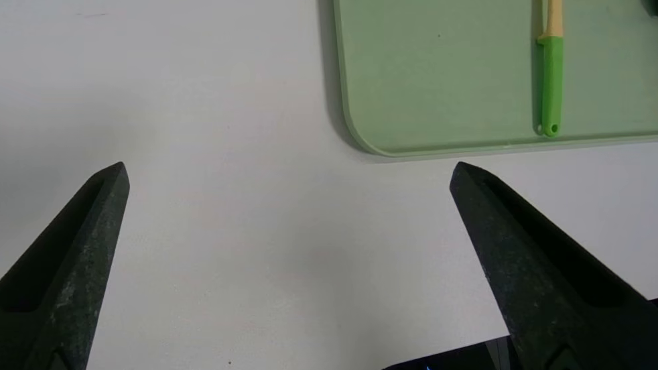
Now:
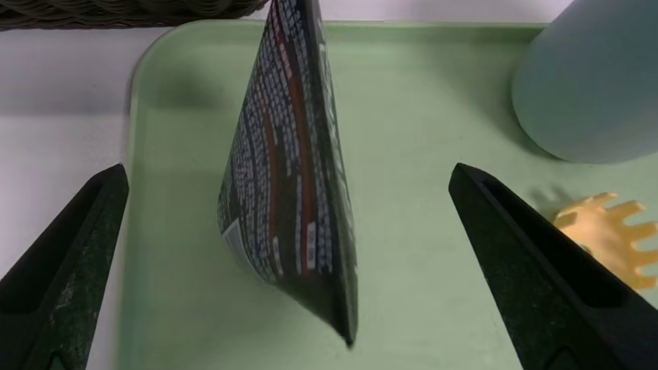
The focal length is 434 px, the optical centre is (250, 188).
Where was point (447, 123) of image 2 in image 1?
out of view
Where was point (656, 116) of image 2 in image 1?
out of view
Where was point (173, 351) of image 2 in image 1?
out of view
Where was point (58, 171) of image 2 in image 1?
out of view
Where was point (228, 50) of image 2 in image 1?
out of view
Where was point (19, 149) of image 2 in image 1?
out of view
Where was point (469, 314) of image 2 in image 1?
out of view
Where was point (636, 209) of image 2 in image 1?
out of view
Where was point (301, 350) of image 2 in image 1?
out of view
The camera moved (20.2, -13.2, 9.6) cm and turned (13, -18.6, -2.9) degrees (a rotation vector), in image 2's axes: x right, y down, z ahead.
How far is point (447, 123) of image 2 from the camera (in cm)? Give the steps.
In image 1: out of view, so can't triangulate
Depth by eye ~ 20.4 cm
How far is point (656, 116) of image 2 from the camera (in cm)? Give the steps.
In image 1: out of view, so can't triangulate
Depth by eye ~ 14.5 cm
